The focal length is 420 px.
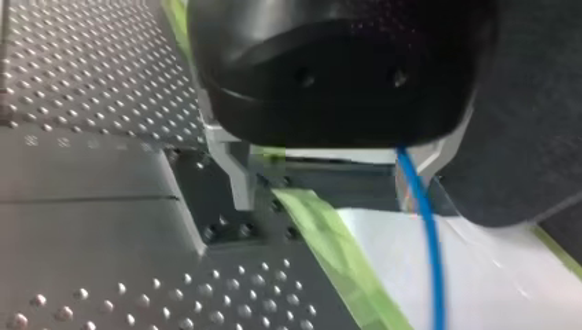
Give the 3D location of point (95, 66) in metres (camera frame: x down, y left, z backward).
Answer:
(-0.102, 0.184, -0.385)

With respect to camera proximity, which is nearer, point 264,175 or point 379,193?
point 264,175

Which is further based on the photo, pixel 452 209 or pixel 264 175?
pixel 452 209

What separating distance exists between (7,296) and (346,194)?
0.307m

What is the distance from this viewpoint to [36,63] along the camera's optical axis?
34.8 centimetres

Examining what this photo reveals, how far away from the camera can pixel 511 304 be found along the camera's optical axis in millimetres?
421

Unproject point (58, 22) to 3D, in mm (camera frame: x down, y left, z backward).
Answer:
(-152, 233, -410)

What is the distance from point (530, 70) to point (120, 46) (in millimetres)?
482

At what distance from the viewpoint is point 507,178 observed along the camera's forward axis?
1.743 ft

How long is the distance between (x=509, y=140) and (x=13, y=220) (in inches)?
20.94

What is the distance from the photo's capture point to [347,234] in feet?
1.222

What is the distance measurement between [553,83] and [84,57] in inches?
20.10

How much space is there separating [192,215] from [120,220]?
0.159 ft

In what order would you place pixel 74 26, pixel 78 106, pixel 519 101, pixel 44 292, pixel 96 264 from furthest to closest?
pixel 519 101 > pixel 74 26 > pixel 78 106 > pixel 96 264 > pixel 44 292

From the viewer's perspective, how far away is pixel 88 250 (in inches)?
9.66

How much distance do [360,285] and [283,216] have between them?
0.274ft

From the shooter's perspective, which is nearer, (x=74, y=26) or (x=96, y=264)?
(x=96, y=264)

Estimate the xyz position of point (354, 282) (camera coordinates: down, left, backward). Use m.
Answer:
(0.083, -0.047, -0.333)

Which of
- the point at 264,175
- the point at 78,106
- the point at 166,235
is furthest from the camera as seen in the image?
the point at 264,175

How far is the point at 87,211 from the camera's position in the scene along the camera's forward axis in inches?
10.43

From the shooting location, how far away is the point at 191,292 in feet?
0.841

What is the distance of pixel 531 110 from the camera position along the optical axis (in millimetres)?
515

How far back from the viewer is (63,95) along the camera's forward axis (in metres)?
0.336
